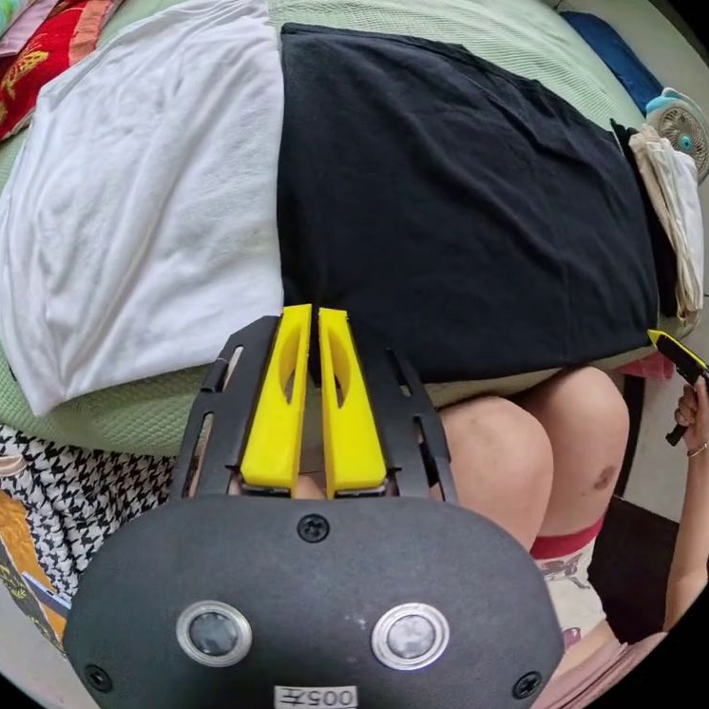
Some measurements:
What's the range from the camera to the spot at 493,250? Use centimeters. roughly 21.9 centimetres
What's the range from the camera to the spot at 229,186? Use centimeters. roughly 14.6 centimetres
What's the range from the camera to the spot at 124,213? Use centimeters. roughly 12.2 centimetres
